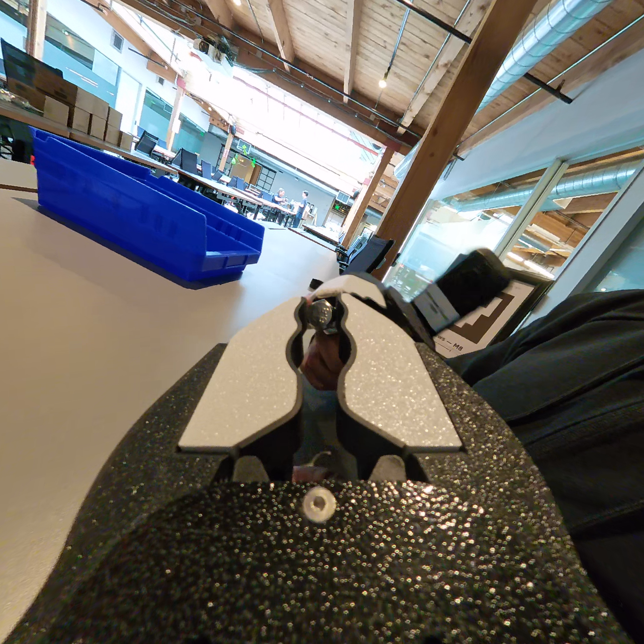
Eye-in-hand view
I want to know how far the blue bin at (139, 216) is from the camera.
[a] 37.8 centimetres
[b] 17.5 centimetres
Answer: a
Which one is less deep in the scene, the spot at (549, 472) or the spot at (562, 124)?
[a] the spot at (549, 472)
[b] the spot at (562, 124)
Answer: a
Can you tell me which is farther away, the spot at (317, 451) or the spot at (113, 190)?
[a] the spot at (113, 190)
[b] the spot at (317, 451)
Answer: a
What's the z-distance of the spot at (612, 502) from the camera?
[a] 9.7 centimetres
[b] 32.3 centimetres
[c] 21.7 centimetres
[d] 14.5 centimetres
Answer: d
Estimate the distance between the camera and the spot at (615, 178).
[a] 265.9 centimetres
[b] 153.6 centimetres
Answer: a
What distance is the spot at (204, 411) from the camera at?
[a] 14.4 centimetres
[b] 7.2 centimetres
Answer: b
